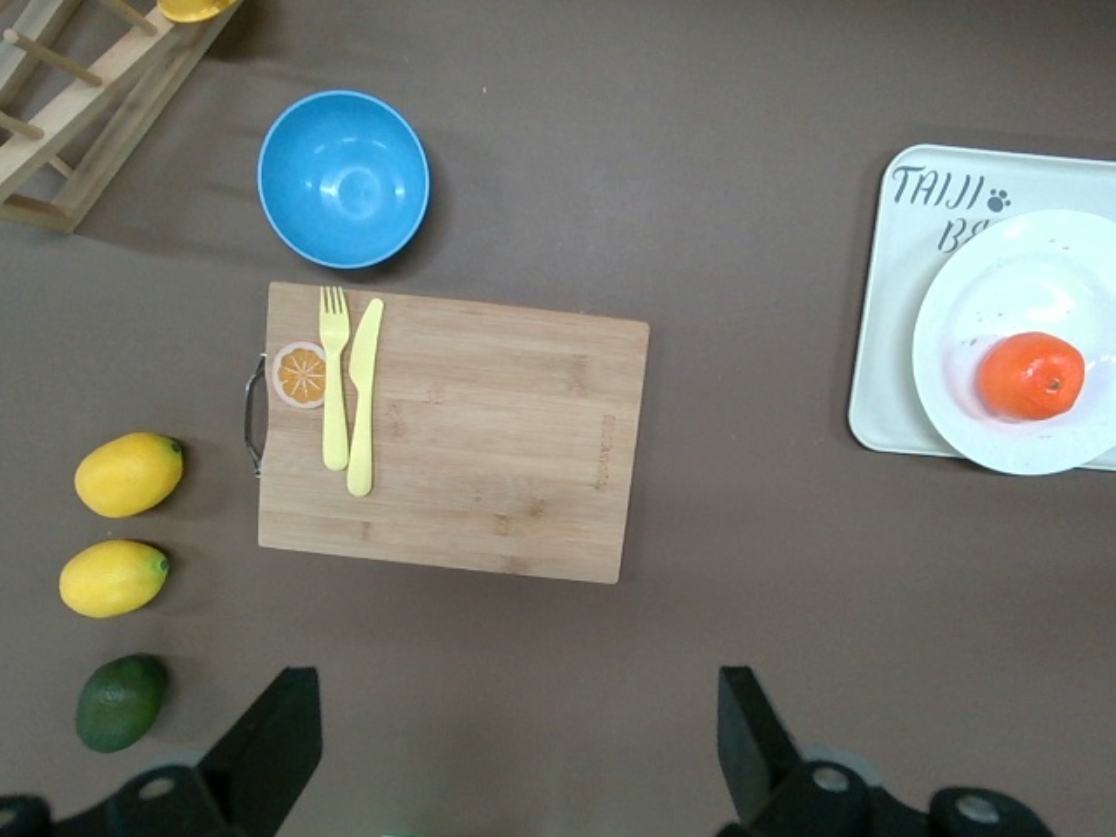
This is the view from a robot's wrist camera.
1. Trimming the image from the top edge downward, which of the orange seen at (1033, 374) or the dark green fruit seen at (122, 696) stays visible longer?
The dark green fruit
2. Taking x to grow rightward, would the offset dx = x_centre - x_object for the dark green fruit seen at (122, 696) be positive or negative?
Positive
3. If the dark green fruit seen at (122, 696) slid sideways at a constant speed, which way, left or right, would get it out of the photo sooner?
Left
